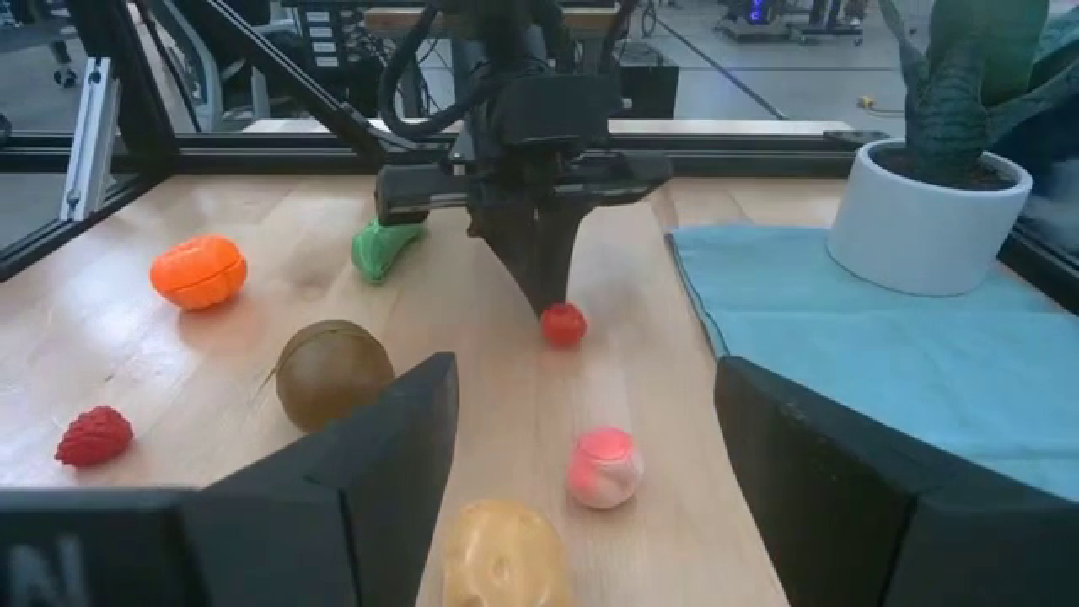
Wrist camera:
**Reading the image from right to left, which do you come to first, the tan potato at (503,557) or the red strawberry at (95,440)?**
The tan potato

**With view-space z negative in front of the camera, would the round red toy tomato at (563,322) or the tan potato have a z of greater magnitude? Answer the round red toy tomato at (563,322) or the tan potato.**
The round red toy tomato

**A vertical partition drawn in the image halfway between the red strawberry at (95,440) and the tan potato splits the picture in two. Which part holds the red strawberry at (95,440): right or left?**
Left

